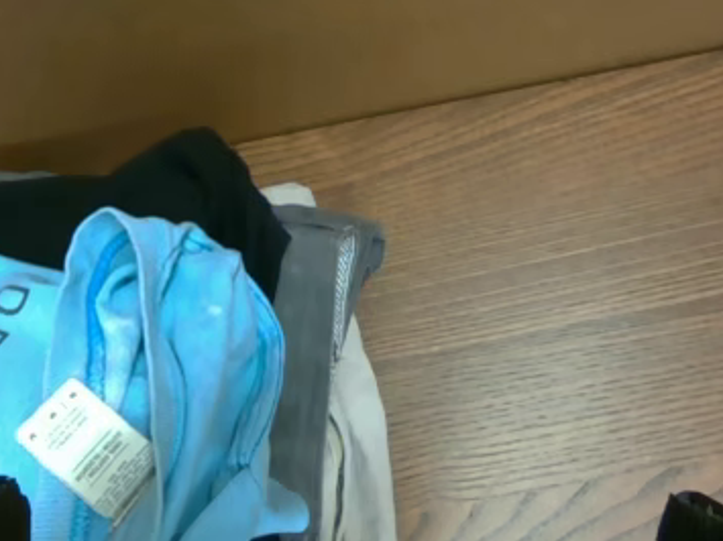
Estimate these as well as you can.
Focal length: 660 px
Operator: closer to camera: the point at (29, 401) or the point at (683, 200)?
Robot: the point at (29, 401)
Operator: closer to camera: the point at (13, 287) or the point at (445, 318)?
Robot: the point at (13, 287)
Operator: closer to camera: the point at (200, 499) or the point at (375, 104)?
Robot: the point at (200, 499)
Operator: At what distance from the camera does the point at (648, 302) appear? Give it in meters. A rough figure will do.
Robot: 0.41 m
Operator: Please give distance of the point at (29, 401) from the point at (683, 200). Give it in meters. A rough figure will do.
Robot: 0.39 m
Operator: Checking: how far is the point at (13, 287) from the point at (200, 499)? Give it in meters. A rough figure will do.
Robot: 0.12 m
